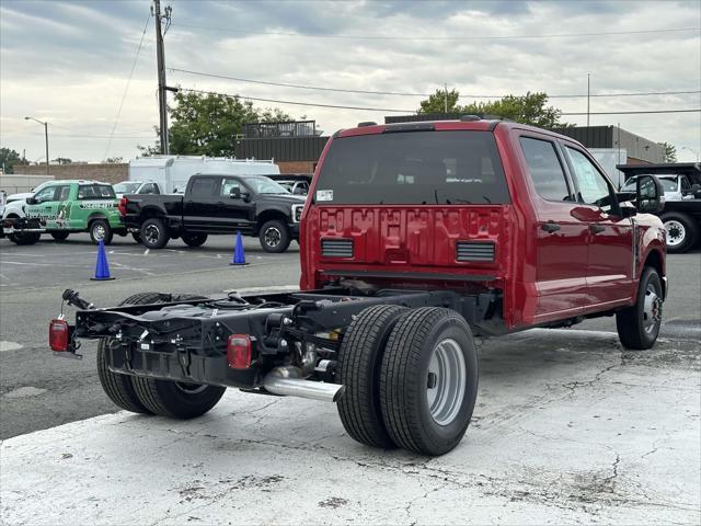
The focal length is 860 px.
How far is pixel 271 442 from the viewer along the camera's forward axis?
549 centimetres

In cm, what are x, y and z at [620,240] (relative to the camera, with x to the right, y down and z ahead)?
(245, -20, 784)

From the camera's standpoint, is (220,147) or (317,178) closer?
(317,178)

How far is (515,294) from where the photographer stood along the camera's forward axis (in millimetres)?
6219

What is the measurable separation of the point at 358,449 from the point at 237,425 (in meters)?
1.04

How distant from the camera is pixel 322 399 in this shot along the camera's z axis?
4.70 meters

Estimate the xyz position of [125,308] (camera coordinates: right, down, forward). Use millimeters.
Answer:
(-1385, 280, 5309)

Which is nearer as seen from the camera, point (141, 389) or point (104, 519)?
point (104, 519)

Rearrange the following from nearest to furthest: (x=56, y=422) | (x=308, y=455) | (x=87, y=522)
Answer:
(x=87, y=522) → (x=308, y=455) → (x=56, y=422)

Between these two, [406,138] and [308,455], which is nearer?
[308,455]

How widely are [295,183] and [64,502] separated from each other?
90.7 feet

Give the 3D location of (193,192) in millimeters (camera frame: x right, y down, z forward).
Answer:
(-4136, -1859, 22703)

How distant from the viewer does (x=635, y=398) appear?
6566mm

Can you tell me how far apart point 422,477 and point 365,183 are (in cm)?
282

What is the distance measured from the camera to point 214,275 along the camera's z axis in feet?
53.4

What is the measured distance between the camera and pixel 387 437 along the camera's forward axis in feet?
16.6

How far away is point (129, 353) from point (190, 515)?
1182 mm

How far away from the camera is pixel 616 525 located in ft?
13.4

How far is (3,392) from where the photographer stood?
274 inches

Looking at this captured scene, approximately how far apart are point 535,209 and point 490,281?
61cm

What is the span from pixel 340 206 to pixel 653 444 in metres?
2.97

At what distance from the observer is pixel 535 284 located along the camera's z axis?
6340mm

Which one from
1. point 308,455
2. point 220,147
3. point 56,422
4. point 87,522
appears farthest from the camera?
point 220,147
